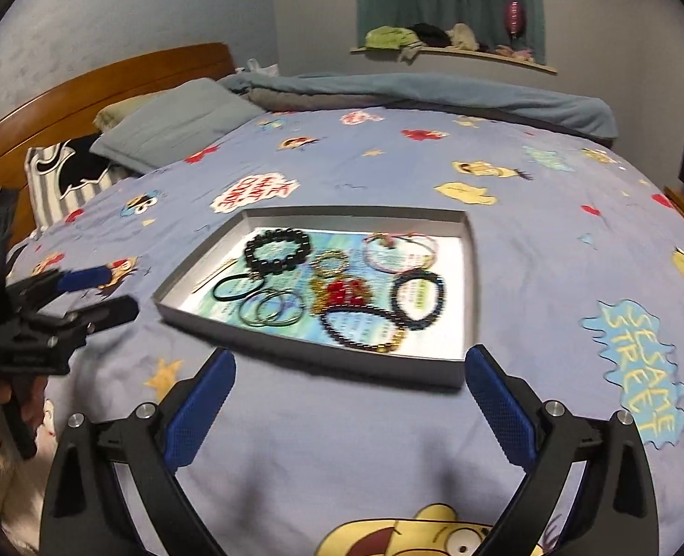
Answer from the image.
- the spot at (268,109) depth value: 114.0 centimetres
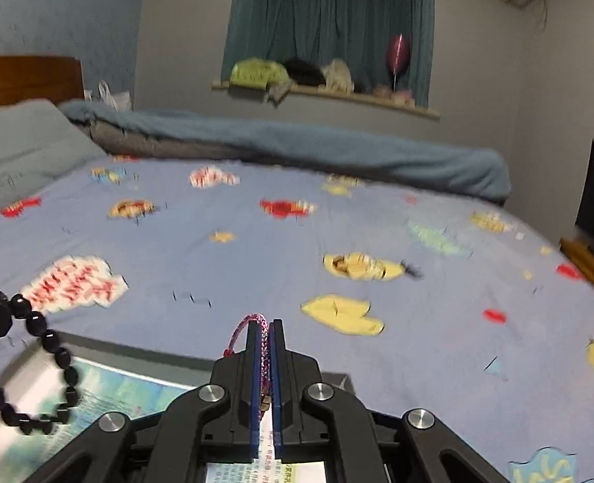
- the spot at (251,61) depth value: 201.0 centimetres
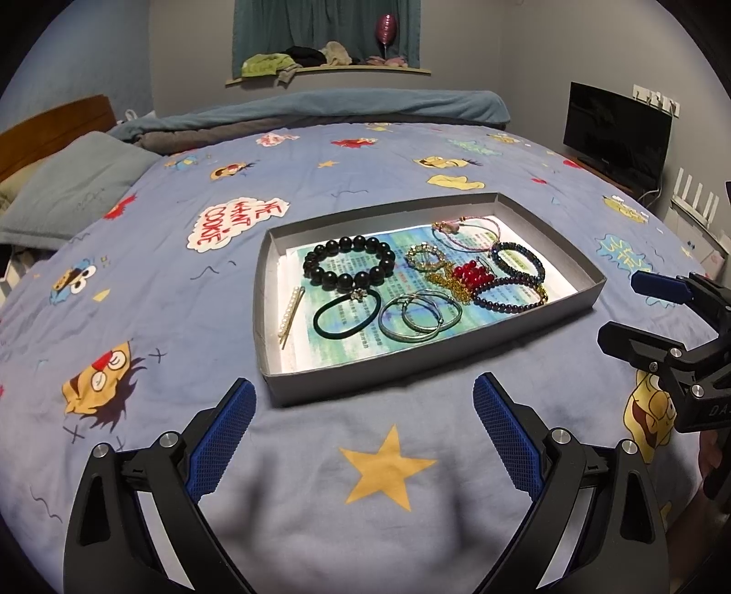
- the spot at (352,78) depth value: 169.0 centimetres
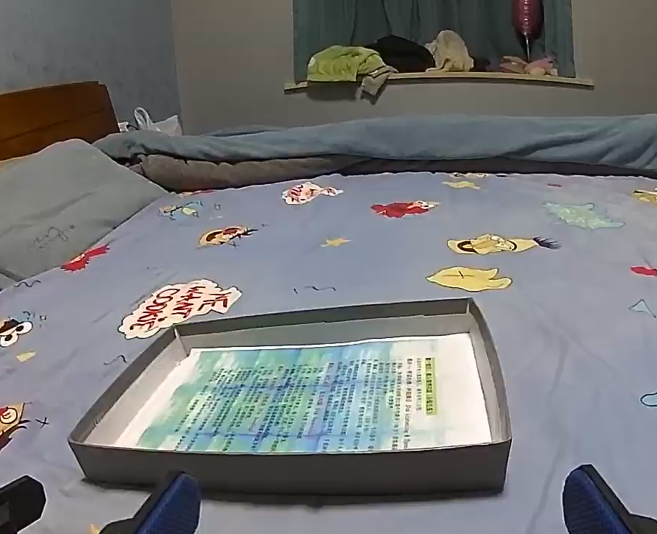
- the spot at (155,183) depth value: 138.9 centimetres
